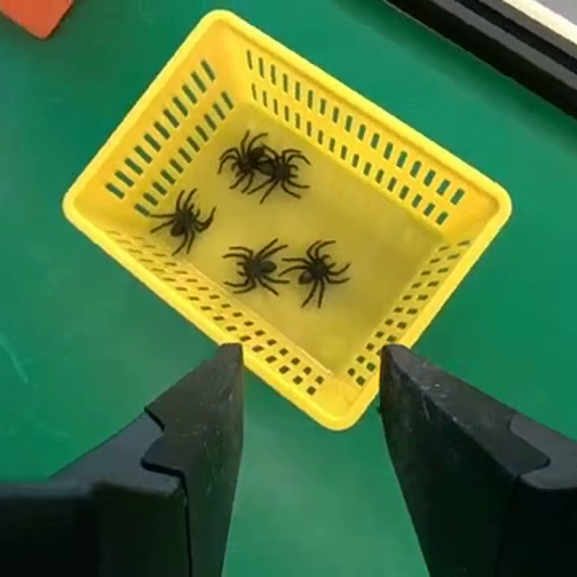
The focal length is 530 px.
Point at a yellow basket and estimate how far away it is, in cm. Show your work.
Position in the image: (467, 202)
Opposite edges: (137, 103), (430, 321)
Size in pixels = sqrt((430 - 137)^2 + (321 - 103)^2) = 365 px
Real size ≈ 15.2 cm
Distance = focal length * real size / size in pixels = 530 * 15.2 / 365 = 22.1 cm
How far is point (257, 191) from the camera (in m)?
0.27
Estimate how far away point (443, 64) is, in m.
0.27
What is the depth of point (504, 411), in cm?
7.6
